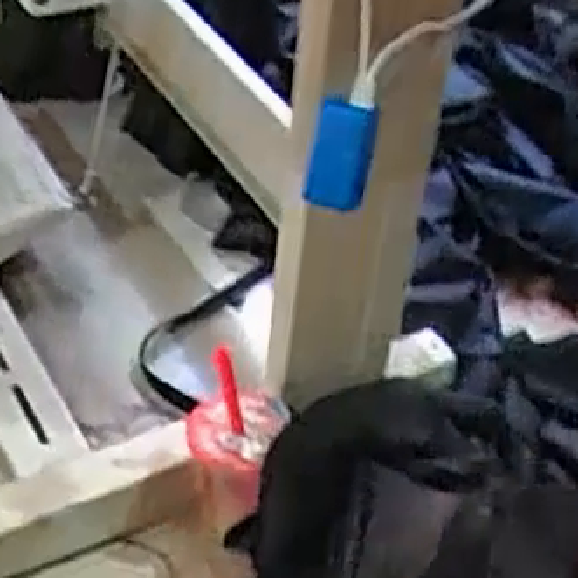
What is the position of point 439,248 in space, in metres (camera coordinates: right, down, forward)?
(0.170, -0.045, 1.237)

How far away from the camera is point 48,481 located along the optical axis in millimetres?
930

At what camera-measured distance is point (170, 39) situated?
3.939ft

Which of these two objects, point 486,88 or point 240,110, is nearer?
point 240,110

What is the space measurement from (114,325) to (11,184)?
250mm

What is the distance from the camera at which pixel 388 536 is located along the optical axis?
0.87 m

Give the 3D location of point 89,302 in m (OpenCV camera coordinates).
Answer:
(-0.215, 0.015, 1.187)

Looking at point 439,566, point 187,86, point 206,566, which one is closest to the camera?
point 439,566

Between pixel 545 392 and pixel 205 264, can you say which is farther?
pixel 205 264

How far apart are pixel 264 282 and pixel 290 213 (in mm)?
117

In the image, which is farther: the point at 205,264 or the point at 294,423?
the point at 205,264

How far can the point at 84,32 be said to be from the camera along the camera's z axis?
1.35m

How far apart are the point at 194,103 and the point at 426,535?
1.894 ft

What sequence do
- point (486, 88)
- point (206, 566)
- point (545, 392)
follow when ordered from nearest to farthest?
point (206, 566) < point (545, 392) < point (486, 88)

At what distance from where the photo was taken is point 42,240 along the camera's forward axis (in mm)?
1227

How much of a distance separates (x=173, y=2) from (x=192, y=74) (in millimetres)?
76

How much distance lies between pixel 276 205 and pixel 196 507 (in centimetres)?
36.9

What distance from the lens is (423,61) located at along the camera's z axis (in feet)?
2.83

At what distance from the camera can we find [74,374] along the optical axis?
1.14m

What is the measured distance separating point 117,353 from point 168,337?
56 millimetres

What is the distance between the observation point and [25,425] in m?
1.05

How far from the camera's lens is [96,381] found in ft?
3.71

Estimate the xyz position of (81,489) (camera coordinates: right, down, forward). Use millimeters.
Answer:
(-173, 167, 914)
